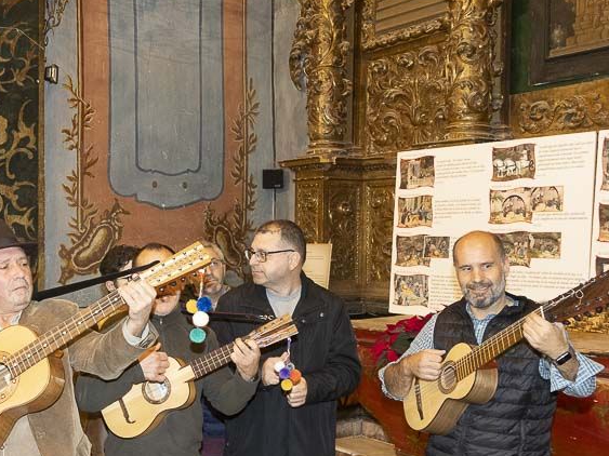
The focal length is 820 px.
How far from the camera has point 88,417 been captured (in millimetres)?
5618

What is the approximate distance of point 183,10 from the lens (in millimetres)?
7793

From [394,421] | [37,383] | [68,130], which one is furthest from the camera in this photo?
[68,130]

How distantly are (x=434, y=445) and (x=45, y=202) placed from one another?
4628 mm

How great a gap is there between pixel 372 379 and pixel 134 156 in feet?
10.2

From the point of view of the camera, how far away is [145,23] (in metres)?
7.54

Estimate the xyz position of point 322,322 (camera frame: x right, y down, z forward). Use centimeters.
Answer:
(7, 40, 350)

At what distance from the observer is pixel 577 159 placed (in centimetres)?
550

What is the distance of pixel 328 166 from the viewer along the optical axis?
24.6ft

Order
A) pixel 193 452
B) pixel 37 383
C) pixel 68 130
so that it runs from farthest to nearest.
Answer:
pixel 68 130 > pixel 193 452 > pixel 37 383

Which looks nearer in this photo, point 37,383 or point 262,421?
point 37,383

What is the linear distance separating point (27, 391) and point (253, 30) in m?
6.40

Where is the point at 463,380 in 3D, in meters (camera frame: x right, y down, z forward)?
(0.58, 0.57, 3.18)

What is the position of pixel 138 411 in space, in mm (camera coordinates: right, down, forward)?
(-624, 694, 3034)

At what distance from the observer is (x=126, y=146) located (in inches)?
292

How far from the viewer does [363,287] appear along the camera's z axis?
754 cm

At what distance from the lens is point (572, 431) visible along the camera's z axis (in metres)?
4.90

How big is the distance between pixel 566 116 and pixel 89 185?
3883 mm

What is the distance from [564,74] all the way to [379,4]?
6.33 ft

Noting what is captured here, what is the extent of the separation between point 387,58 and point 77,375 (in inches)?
200

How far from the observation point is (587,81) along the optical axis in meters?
6.15

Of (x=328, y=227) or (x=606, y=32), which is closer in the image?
(x=606, y=32)

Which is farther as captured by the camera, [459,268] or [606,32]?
[606,32]
